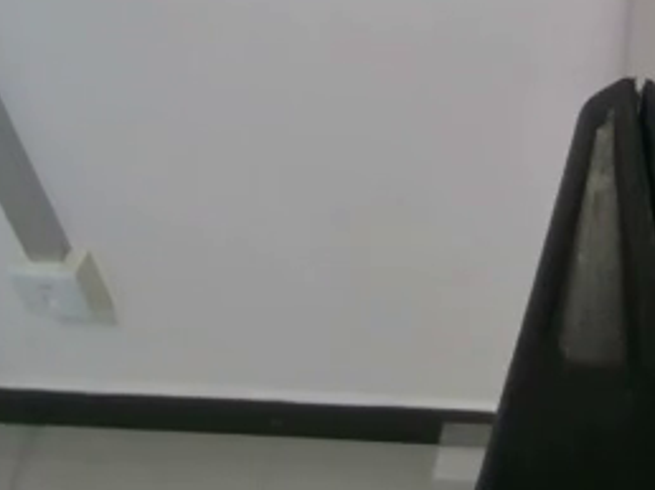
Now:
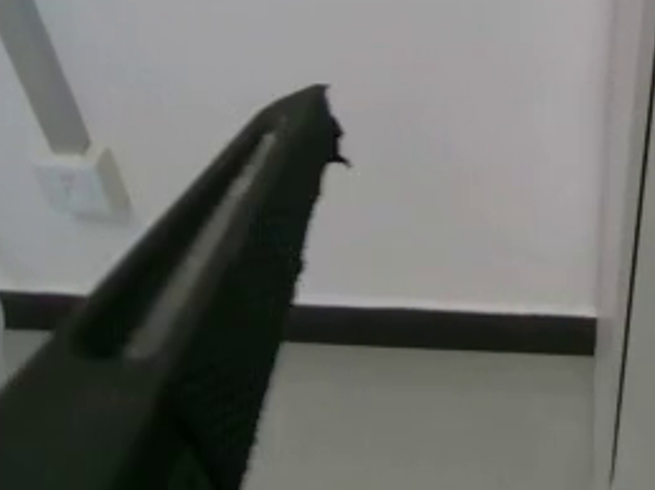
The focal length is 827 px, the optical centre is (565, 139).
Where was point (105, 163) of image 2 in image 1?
[85, 270]
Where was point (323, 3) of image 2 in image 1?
[313, 121]
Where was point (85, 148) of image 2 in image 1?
[64, 255]
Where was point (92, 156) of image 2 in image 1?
[72, 263]
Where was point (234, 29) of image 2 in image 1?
[219, 144]
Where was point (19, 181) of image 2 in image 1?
out of view
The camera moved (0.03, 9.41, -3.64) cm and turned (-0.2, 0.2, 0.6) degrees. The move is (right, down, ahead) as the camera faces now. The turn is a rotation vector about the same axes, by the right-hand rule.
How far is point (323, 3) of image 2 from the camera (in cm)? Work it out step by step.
In image 1: (313, 121)
Lens distortion: small
With the camera's turn undone = (313, 121) rotated by (0.2, -0.2, -0.6) degrees = (310, 121)
Parallax in y = 121 - 3 = 118 px
Pixels from centre = 121 - 139 = -18 px
Depth = (focal length × move down - pixels from centre × move ahead) / parallax = (827 × 9.41 - (-18) × (-3.64)) / 118 = (7782.07 - 65.52) / 118 = 7716.55 / 118 = 65.4 cm
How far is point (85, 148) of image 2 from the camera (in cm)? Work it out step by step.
In image 1: (64, 255)
Lens distortion: small
With the camera's turn undone = (64, 255) rotated by (0.2, -0.2, -0.6) degrees = (62, 258)
Parallax in y = 258 - 148 = 110 px
Pixels from centre = 258 - 139 = 119 px
Depth = (focal length × move down - pixels from centre × move ahead) / parallax = (827 × 9.41 - 119 × (-3.64)) / 110 = (7782.07 - (-433.16)) / 110 = 8215.23 / 110 = 74.7 cm
